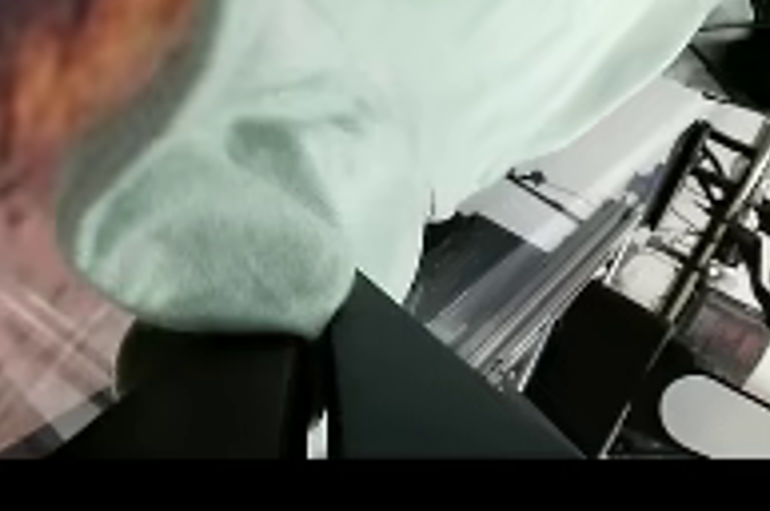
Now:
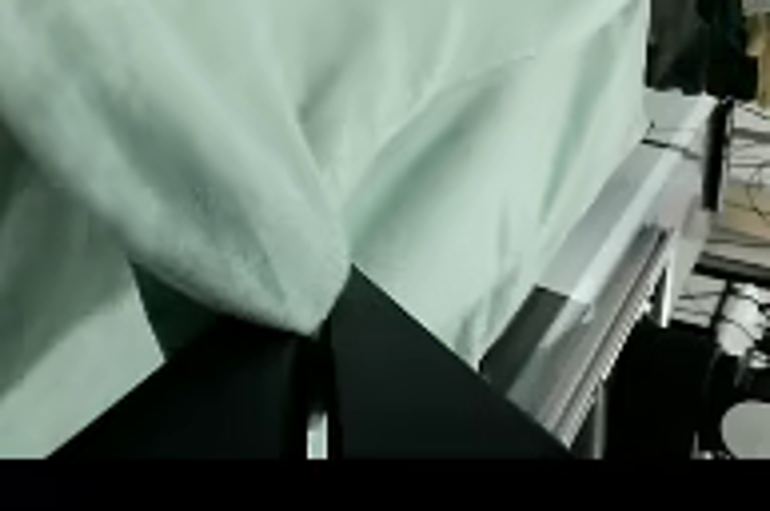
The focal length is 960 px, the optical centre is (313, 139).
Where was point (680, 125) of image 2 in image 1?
[685, 104]
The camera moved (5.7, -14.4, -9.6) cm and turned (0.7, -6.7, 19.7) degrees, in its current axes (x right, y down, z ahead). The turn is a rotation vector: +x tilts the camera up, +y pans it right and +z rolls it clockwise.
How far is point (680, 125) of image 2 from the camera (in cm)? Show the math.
In image 1: (685, 104)
Lens distortion: small
Corrected for the turn = (685, 104) rotated by (-0.7, 6.7, -19.7) degrees = (784, -36)
Disparity in y = -36 - 125 = -161 px
Pixels from centre = -36 - 139 = -175 px
Depth = (focal length * move down - pixels from centre * move ahead) / disparity = (960 * (-14.4) - (-175) * (-9.6)) / (-161) = (-13824 - 1680) / (-161) = -15504 / (-161) = 96.3 cm
